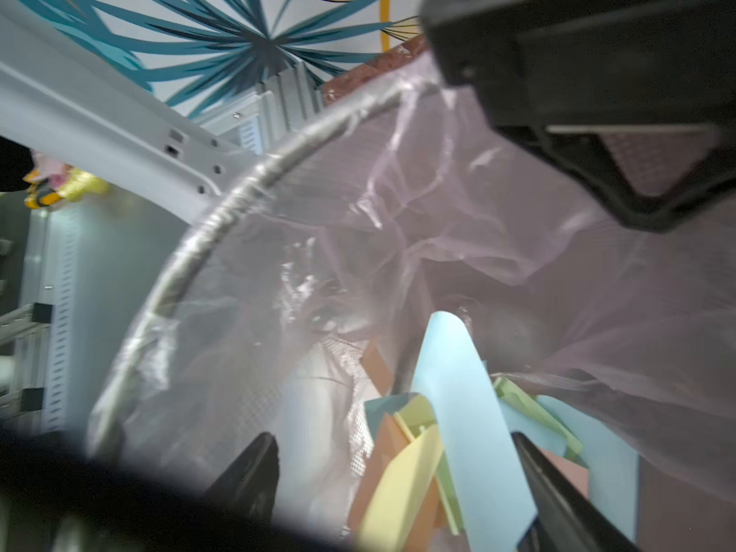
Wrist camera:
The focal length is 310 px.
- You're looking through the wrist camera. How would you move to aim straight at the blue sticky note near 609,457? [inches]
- You'd go 5 in right and 3 in down.
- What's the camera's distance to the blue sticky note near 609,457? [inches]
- Close to 7 in.
